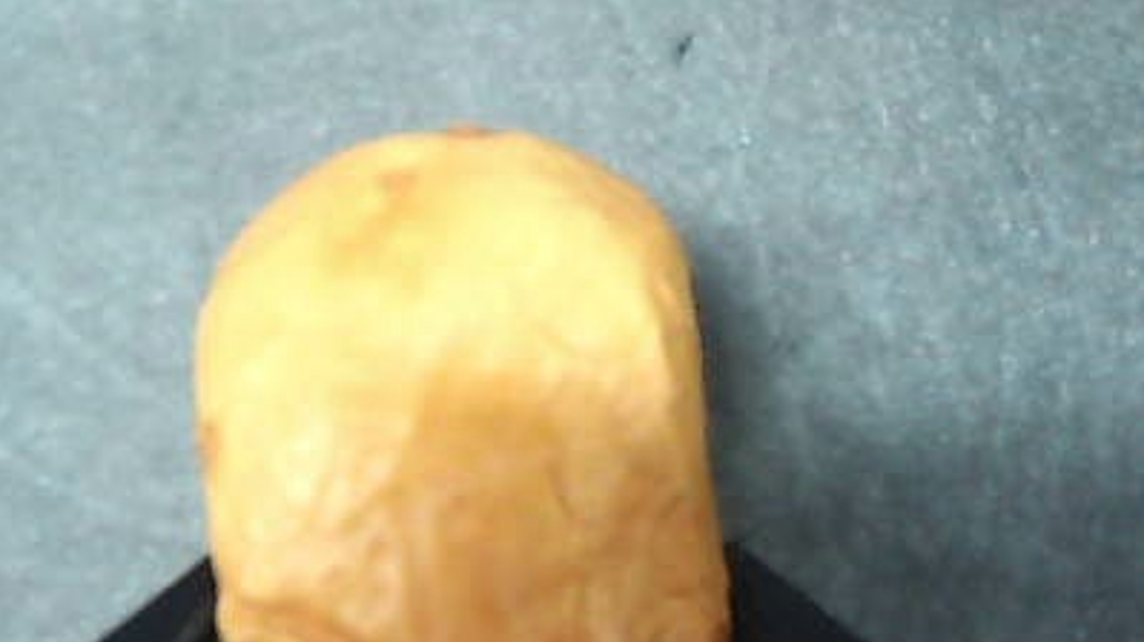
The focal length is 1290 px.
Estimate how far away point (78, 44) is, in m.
0.156
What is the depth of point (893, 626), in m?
0.154
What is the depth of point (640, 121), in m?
0.158
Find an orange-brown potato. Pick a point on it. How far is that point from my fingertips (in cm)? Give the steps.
Where the fingertips would meet: pixel (480, 594), depth ≈ 12.3 cm
Orange-brown potato: pixel (465, 462), depth ≈ 9.6 cm
Forward = object depth - fingertip depth = 9.6 - 12.3 = -2.7 cm
Right of the fingertips ≈ -0.1 cm
Down from the fingertips ≈ -1.6 cm
Distance = sqrt(forward^2 + right^2 + down^2) = sqrt((-2.7)^2 + (-0.1)^2 + (-1.6)^2) = 3.1 cm
